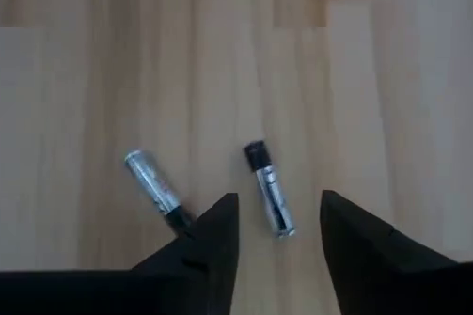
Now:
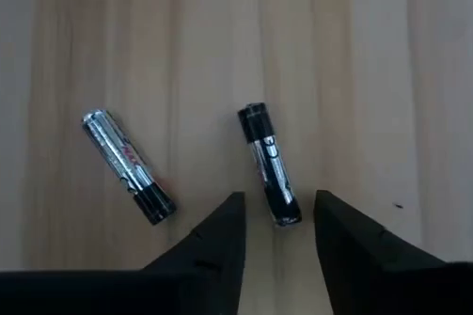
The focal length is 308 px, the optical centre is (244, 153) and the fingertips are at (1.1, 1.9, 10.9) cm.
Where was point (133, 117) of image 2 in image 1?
[163, 155]
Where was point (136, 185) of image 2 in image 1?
[166, 208]
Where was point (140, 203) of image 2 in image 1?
[169, 222]
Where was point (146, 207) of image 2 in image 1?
[173, 225]
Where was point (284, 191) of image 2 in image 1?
[281, 209]
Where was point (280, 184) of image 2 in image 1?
[278, 204]
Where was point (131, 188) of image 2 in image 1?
[162, 210]
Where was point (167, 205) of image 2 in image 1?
[189, 223]
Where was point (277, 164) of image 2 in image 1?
[274, 188]
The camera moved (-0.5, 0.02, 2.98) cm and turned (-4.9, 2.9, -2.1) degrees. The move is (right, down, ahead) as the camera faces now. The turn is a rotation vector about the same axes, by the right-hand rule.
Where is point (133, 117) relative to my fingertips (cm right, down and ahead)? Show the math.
Same point in image 1: (163, 155)
Lens distortion: small
With the camera's turn undone = (163, 155) rotated by (4.9, -2.9, 2.1) degrees = (146, 125)
Parallax in x = 146 - 133 = 13 px
Pixels from centre = 146 - 244 = -98 px
Depth = (focal length × move right - pixels from centre × move ahead) / parallax = (308 × (-0.5) - (-98) × 2.98) / 13 = (-154 - (-292.04)) / 13 = 138.04 / 13 = 10.6 cm
Right of the camera = (x - centre x) × depth / focal length = (133 - 244) × 10.6 / 308 = -3.8 cm
Down from the camera = (y - centre y) × depth / focal length = (117 - 153) × 10.6 / 308 = -1.2 cm
Offset = (right, down, depth) - fingertips = (-3.8, -1.2, 10.6) - (1.1, 1.9, 10.9) = (-4.9, -3.1, -0.3) cm
Between the fingers? no
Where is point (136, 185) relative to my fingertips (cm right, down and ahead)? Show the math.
Same point in image 1: (166, 208)
Lens distortion: small
With the camera's turn undone = (166, 208) rotated by (4.9, -2.9, 2.1) degrees = (149, 179)
Parallax in x = 149 - 136 = 13 px
Pixels from centre = 149 - 244 = -95 px
Depth = (focal length × move right - pixels from centre × move ahead) / parallax = (308 × (-0.5) - (-95) × 2.98) / 13 = (-154 - (-283.1)) / 13 = 129.1 / 13 = 9.9 cm
Right of the camera = (x - centre x) × depth / focal length = (136 - 244) × 9.9 / 308 = -3.5 cm
Down from the camera = (y - centre y) × depth / focal length = (185 - 153) × 9.9 / 308 = 1.0 cm
Offset = (right, down, depth) - fingertips = (-3.5, 1.0, 9.9) - (1.1, 1.9, 10.9) = (-4.6, -0.9, -1.0) cm
Between the fingers? maybe
